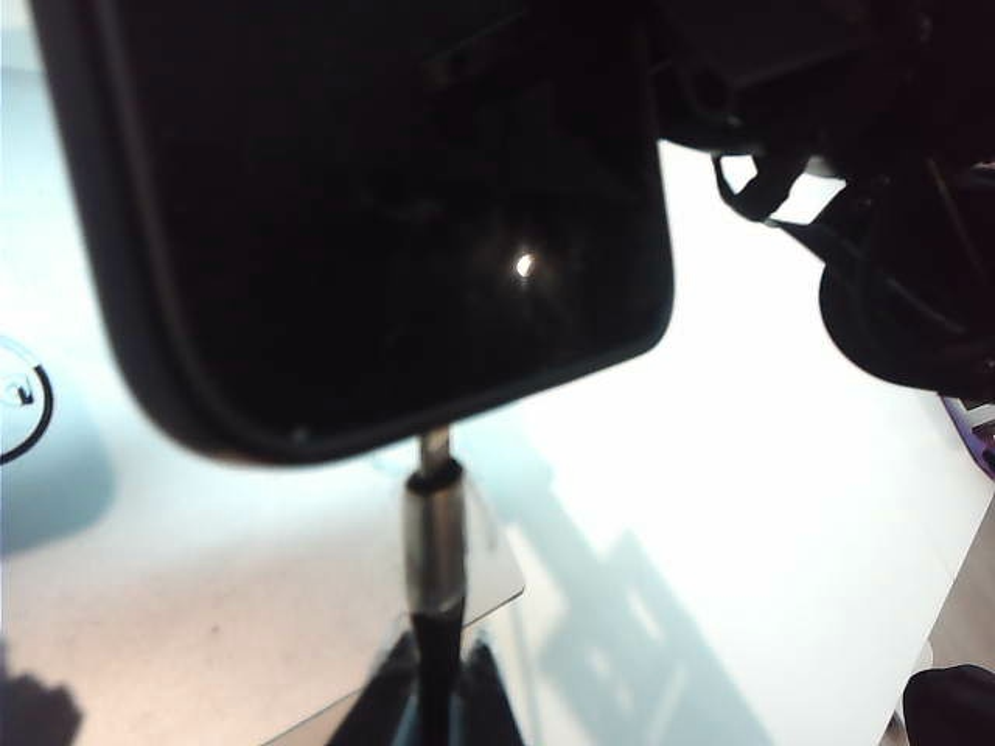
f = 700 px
<question>For alignment with the phone at (375,221), what lateral step should the arm take?</question>
<answer>Left: 0.3 cm.</answer>
<question>Is the phone at (375,221) higher or lower than the gripper's aim point in the wrist camera, and by what distance?</question>
<answer>Up: 6.0 cm.</answer>
